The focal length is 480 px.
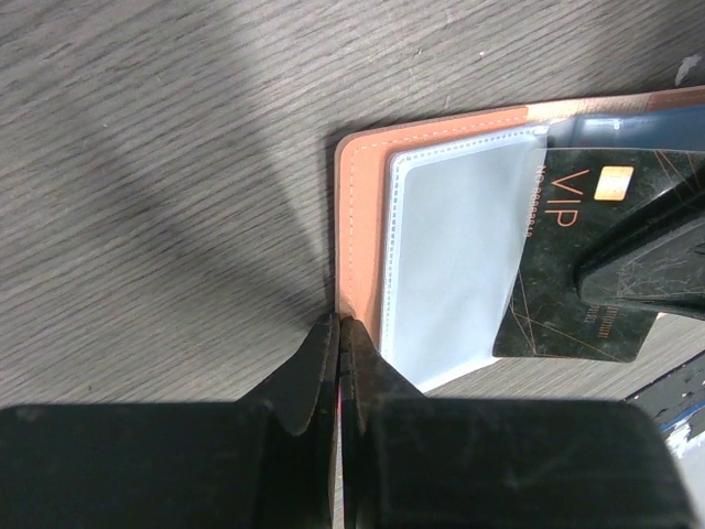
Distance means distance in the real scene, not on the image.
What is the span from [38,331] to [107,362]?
1.9cm

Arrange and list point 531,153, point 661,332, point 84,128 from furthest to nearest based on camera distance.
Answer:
point 661,332, point 531,153, point 84,128

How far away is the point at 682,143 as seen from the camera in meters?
0.15

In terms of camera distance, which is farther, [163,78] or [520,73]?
[520,73]

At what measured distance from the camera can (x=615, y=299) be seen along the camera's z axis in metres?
0.16

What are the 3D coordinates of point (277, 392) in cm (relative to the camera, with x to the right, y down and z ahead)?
(-1.3, 2.3, 8.4)

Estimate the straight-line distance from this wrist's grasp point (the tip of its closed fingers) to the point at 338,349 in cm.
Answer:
3.7

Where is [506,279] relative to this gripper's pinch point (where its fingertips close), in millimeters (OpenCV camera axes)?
(58, -14, 15)

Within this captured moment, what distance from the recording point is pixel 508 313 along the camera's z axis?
17.4cm

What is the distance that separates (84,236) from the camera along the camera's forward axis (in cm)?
10.7

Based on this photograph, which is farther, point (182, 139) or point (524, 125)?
point (524, 125)

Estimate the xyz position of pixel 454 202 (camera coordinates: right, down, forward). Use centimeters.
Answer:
(2.9, -1.8, 13.7)

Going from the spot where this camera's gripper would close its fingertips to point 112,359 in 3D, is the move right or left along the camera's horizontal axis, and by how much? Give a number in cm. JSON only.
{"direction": "left", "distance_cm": 6.0}

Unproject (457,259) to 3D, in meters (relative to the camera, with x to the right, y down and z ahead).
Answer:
(0.033, -0.002, 0.150)

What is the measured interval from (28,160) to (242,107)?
0.04m

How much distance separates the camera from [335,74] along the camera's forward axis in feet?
0.36

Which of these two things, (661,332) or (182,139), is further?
(661,332)

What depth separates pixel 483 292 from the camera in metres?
0.16

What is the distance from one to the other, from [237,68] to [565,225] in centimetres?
11.0

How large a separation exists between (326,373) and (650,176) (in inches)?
4.47

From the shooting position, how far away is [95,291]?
115mm

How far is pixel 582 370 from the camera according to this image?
0.23 metres

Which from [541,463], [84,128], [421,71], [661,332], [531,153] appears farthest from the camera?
[661,332]

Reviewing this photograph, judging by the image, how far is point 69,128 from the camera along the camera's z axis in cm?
9.5

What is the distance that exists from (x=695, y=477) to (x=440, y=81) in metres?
0.46

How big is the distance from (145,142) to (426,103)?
0.07m

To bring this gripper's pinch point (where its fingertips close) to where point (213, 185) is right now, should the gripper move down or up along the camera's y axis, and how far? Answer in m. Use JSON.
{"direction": "up", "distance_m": 0.037}
